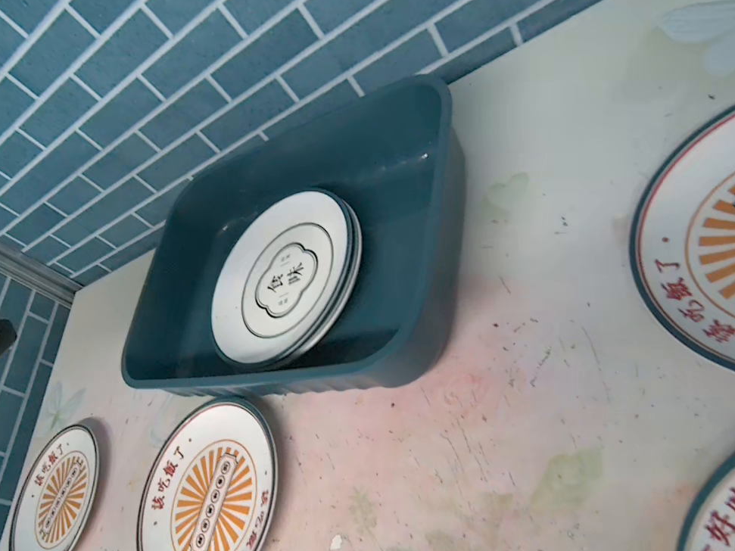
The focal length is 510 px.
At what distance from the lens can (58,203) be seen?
0.72 meters

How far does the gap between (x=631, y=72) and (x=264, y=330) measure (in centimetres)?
35.3

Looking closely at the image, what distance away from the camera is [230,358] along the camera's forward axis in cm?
47.4

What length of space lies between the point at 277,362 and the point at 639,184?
11.85 inches

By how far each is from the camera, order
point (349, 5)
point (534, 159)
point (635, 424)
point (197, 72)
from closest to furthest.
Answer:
point (635, 424), point (534, 159), point (349, 5), point (197, 72)

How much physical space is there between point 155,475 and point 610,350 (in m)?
0.42

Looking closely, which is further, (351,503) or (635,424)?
(351,503)

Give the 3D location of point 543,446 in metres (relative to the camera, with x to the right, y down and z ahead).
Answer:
(0.109, 0.103, 0.321)

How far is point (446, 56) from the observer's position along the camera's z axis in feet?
1.81

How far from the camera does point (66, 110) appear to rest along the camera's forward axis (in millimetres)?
601

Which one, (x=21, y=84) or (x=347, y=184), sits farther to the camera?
(x=21, y=84)

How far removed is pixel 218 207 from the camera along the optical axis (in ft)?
1.99

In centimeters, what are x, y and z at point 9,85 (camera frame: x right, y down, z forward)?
(-40.2, -19.5, 57.5)

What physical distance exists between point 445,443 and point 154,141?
0.50 m

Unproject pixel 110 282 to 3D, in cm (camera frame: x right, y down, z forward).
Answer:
(-40.6, 1.5, 77.7)

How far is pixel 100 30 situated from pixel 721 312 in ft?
1.88

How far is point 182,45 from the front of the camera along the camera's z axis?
1.777 feet

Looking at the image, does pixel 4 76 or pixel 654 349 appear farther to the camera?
pixel 4 76

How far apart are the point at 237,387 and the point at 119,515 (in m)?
0.24

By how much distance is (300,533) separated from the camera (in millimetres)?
379

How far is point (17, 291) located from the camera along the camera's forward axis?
0.80 m

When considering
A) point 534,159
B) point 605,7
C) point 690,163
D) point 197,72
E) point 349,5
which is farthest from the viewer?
point 197,72

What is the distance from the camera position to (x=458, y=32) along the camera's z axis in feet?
1.76
